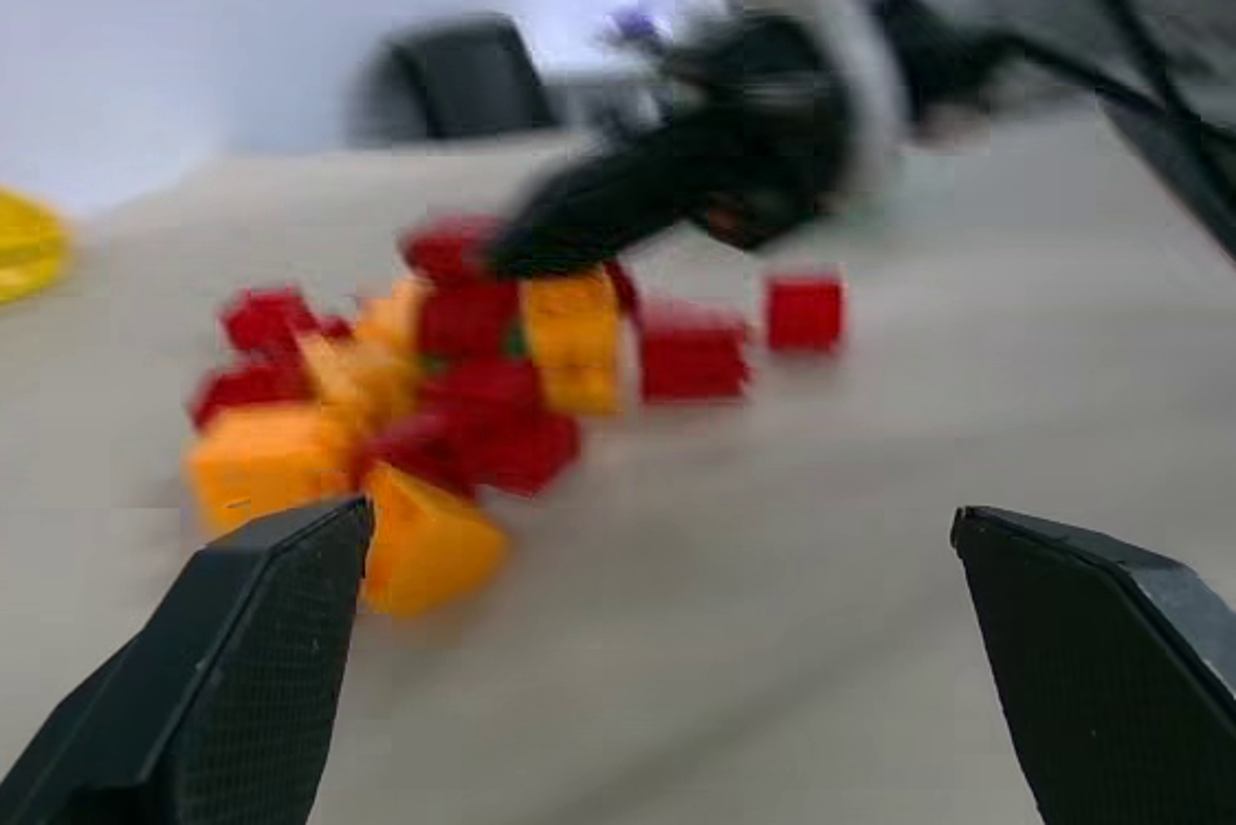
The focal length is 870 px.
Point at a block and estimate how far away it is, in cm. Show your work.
Pixel: (278, 456)
Edge pixels: (191, 483), (345, 432)
Apparent size = sqrt((345 - 191)^2 + (483 - 432)^2) = 162 px
Actual size ≈ 4.7 cm
Depth = focal length * actual size / apparent size = 870 * 4.7 / 162 = 25.2 cm
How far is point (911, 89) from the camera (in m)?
0.257
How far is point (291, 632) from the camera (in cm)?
7.7
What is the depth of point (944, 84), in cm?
25.9
